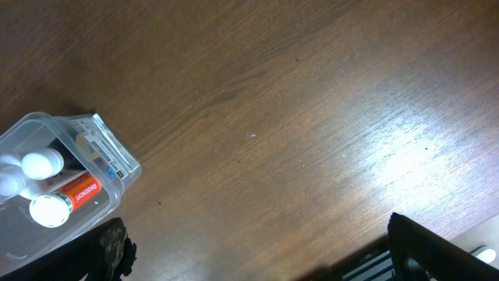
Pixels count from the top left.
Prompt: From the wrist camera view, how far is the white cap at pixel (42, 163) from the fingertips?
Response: 0.261 metres.

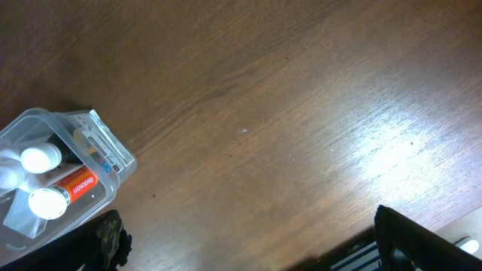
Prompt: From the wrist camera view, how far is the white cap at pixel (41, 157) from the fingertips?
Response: 0.259 metres.

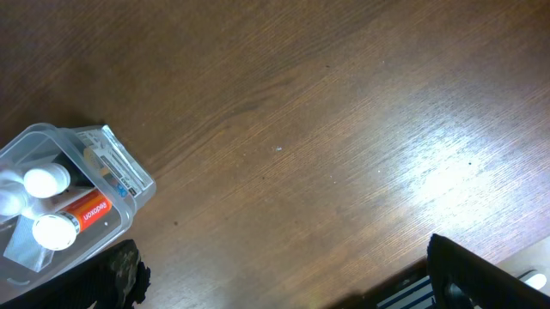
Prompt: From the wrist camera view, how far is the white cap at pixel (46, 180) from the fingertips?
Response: 0.260 metres.

